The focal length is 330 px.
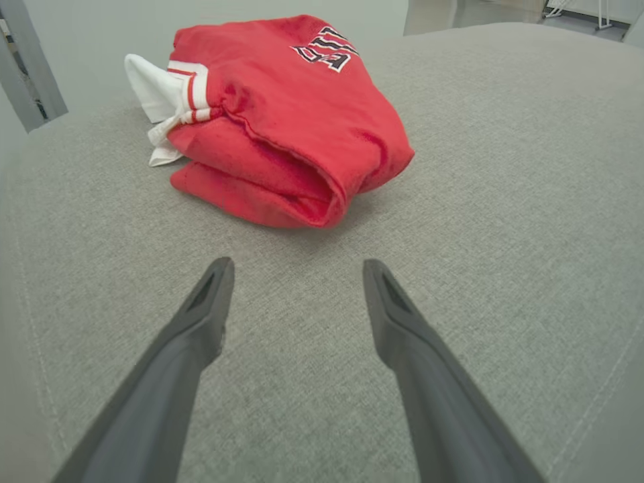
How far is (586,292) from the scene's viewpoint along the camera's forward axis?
175 millimetres

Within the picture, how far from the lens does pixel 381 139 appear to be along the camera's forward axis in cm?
16.3

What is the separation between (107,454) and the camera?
0.168 ft

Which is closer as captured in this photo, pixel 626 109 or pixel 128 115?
pixel 128 115

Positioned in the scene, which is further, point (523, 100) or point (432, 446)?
point (523, 100)

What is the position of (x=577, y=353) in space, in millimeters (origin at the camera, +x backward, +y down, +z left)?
(-153, 49, -112)

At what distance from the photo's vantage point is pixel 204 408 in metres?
0.13

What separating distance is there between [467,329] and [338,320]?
0.188ft

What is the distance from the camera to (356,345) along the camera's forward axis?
0.469ft

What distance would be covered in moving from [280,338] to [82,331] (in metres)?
0.10

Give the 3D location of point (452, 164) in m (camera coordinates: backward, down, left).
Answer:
(-0.242, -0.054, -0.092)

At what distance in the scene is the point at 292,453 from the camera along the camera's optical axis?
0.385 ft

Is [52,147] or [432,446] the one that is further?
[52,147]

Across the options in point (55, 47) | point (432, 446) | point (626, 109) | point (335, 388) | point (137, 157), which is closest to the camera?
point (432, 446)

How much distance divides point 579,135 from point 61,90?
709 millimetres

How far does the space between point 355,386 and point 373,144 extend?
0.11 metres

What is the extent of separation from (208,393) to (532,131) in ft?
1.03

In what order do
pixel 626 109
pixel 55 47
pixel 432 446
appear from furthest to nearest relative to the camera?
pixel 55 47, pixel 626 109, pixel 432 446

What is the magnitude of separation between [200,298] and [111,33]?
2.117 ft

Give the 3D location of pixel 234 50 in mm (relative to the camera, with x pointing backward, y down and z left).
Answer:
(-241, -145, 66)

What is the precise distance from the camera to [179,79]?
0.23 meters

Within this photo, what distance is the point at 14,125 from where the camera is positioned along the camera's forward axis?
0.48 m

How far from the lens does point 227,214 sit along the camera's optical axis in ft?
0.63
